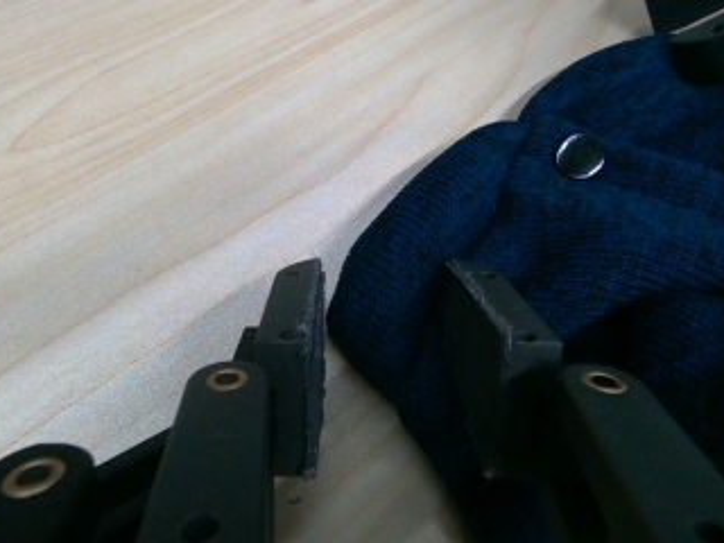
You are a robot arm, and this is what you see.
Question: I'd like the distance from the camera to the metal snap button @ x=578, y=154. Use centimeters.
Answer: 11.7 centimeters

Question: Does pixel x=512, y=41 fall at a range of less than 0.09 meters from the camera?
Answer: no

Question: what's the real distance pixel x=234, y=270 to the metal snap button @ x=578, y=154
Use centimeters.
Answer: 8.6 centimeters

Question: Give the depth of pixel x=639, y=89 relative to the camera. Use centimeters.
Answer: 13.6 centimeters

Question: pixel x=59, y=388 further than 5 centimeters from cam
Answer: yes

